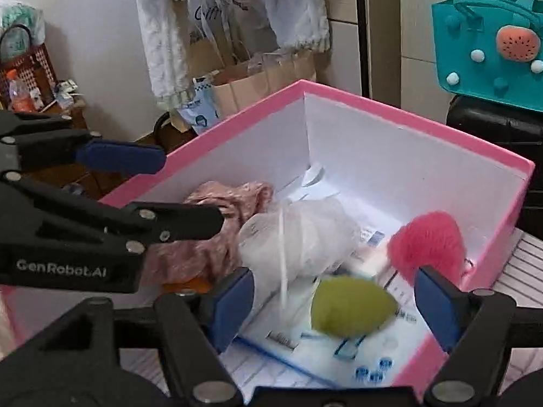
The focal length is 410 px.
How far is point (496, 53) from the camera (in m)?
0.704
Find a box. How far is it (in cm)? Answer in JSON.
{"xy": [393, 165], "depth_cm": 32.0}
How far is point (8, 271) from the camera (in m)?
0.102
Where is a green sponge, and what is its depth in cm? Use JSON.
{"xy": [348, 307], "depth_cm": 23.9}
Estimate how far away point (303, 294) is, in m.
0.277
